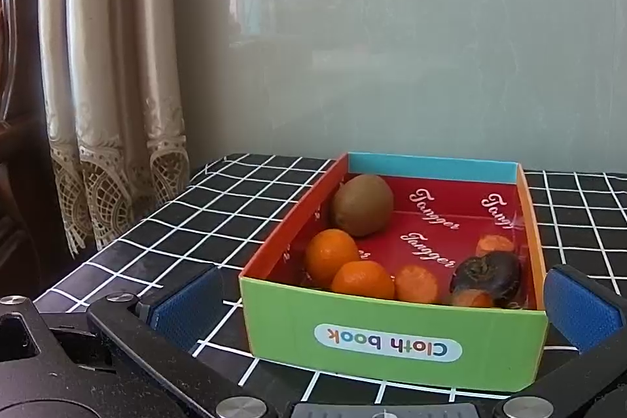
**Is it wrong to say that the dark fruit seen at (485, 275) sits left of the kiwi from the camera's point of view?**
yes

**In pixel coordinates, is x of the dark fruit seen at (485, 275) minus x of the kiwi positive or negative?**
positive

